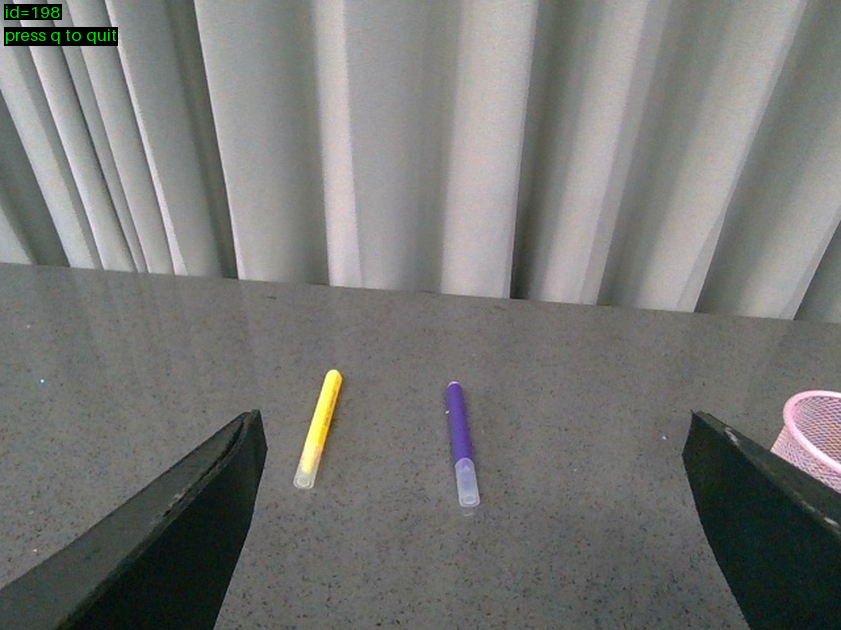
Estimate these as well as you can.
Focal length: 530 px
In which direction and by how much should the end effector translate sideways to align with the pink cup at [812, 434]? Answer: Right by 267 mm
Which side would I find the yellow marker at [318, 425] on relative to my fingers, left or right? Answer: Left
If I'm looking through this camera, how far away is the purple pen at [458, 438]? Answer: 436 mm
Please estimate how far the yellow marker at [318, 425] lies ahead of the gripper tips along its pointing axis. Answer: 259 mm
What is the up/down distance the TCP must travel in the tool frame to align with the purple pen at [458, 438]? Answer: Down by 232 mm
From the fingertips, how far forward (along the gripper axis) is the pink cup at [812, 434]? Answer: 199 mm
